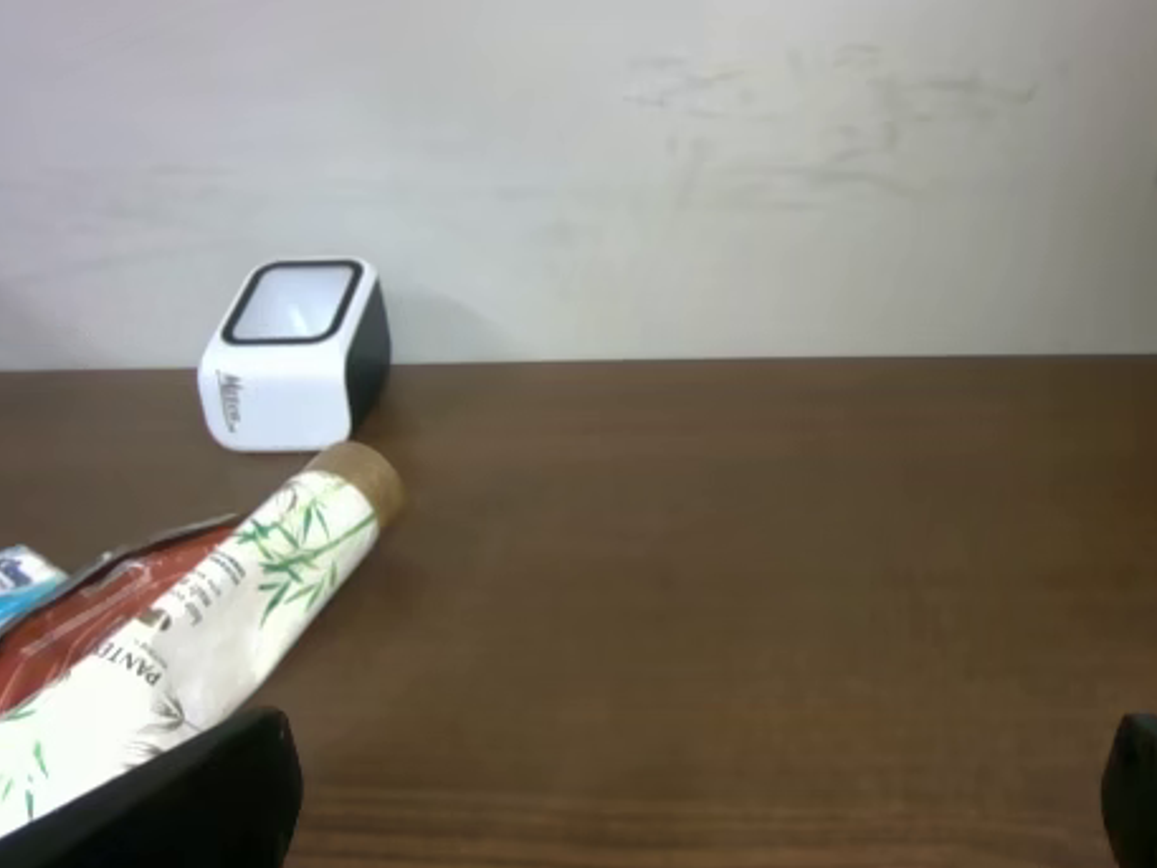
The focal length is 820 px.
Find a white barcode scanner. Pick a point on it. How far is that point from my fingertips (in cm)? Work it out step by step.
Where the fingertips would meet: pixel (694, 754), depth ≈ 9.5 cm
White barcode scanner: pixel (294, 358), depth ≈ 49.1 cm
Ahead = object depth - fingertip depth = 49.1 - 9.5 = 39.6 cm
Right of the fingertips ≈ -24.1 cm
Down from the fingertips ≈ -9.1 cm
Total distance = √(ahead² + right² + down²) = √(39.6² + (-24.1)² + (-9.1)²) = 47.2 cm
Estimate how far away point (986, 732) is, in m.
0.311
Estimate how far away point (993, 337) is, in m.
0.627
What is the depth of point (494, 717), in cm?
32.1
